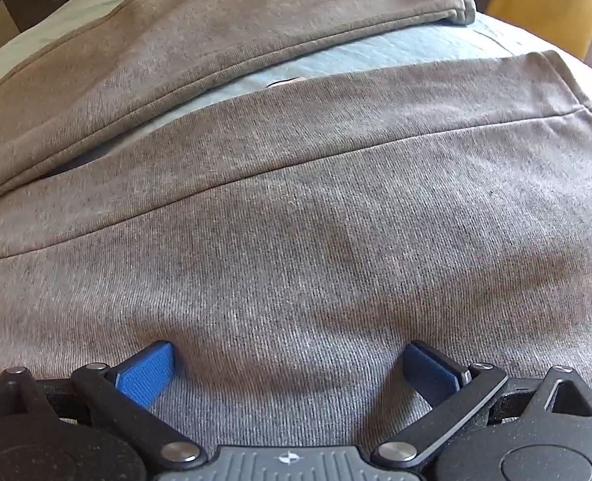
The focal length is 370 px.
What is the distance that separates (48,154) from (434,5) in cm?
32.6

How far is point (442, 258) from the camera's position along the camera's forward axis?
0.14 m

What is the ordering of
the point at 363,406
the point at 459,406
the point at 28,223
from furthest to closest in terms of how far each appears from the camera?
the point at 28,223 > the point at 363,406 > the point at 459,406

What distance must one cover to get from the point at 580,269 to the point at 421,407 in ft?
0.32

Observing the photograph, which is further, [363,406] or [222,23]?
[222,23]

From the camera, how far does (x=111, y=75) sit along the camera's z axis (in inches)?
9.24

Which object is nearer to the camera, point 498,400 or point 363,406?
point 498,400

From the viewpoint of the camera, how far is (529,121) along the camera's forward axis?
0.592ft

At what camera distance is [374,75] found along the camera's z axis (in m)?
0.20

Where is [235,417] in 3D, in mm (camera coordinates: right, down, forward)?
(-22, 63, 121)

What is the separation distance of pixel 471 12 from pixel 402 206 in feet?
0.81

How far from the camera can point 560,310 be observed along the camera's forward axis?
4.84 inches

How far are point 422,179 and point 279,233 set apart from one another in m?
0.07

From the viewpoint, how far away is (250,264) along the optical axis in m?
0.14

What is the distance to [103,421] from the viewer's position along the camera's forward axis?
0.07 m

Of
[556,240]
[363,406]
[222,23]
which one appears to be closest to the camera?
[363,406]

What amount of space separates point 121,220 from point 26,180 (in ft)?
0.34

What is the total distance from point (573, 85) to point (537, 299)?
0.18m

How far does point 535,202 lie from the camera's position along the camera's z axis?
151 mm

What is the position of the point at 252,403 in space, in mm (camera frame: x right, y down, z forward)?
(-15, 58, 122)

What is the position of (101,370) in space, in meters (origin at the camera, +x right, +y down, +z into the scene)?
(-0.052, 0.034, 0.084)

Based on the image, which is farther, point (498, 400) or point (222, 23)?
point (222, 23)

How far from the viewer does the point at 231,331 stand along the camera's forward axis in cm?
13.1
